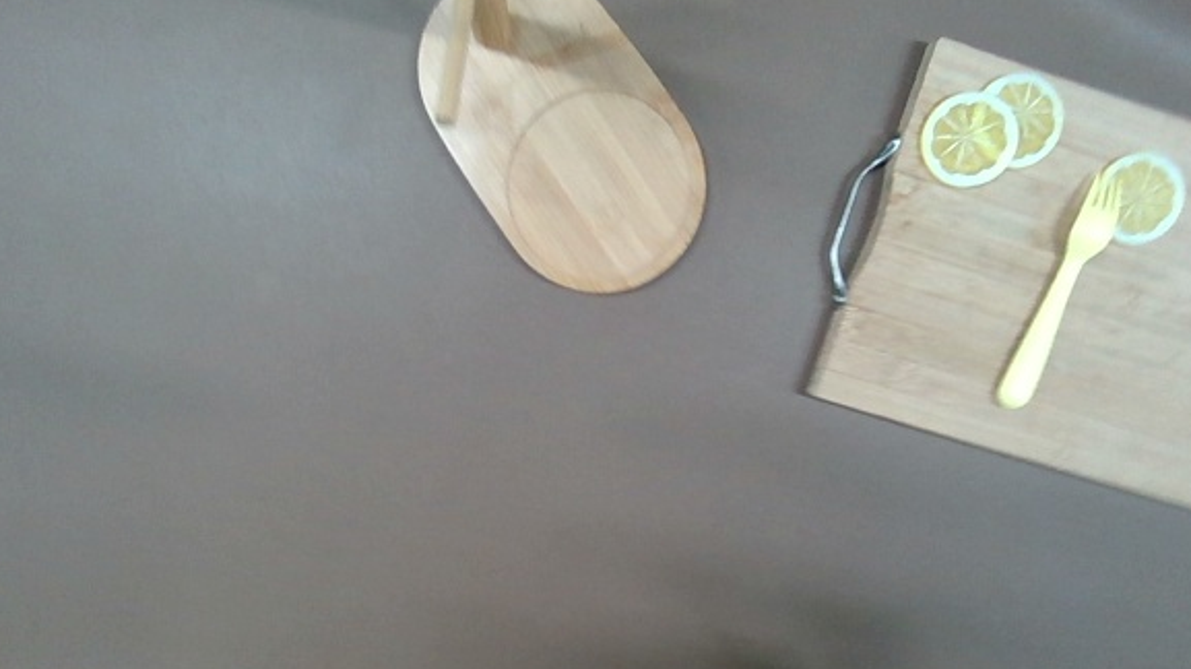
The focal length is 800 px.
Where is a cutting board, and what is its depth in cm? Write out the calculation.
Pixel: (954, 269)
Opposite edges: (1013, 455), (1125, 102)
Apparent size = √((1125 − 1013)² + (455 − 102)²) = 370 px
True size ≈ 23.8 cm
Depth = focal length × true size / apparent size = 800 × 23.8 / 370 = 51.5 cm
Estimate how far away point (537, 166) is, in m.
0.517
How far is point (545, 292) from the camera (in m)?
0.540
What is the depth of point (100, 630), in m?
0.578
